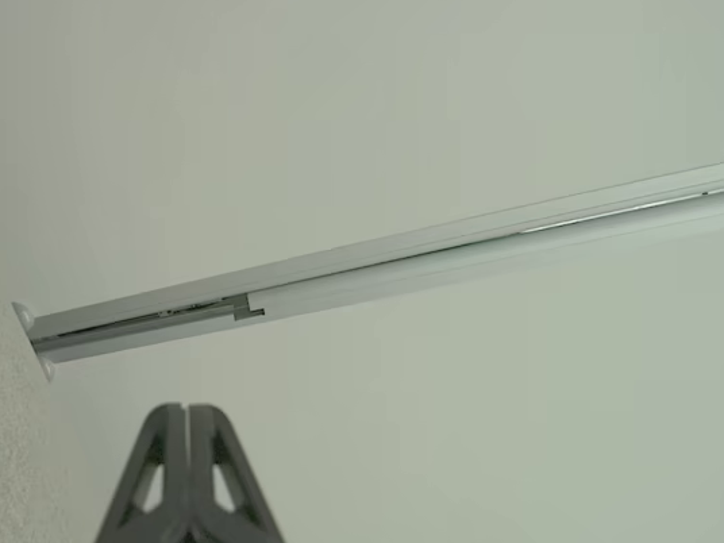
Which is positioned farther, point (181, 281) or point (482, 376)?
point (482, 376)

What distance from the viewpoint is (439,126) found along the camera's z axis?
0.709 m

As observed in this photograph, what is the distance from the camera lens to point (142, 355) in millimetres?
742

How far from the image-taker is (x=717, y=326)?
2.852ft

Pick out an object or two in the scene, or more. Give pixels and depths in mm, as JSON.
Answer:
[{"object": "white rail", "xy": [551, 239], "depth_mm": 779}]

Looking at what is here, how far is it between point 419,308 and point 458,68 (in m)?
0.252

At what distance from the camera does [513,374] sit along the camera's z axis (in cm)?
84.9

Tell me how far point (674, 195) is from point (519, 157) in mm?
174

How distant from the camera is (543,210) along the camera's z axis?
767 mm

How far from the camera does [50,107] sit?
617 mm

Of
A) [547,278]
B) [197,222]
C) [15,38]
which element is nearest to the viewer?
[15,38]

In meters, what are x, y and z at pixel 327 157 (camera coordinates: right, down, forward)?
(-0.036, -0.113, 0.698)

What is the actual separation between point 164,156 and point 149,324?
19.7 centimetres

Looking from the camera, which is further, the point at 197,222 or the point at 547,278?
the point at 547,278

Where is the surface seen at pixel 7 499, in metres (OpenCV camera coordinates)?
(-0.167, 0.107, 0.279)

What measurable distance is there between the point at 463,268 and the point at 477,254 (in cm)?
1.9

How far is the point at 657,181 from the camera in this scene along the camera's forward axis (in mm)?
774

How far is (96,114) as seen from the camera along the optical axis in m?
0.629
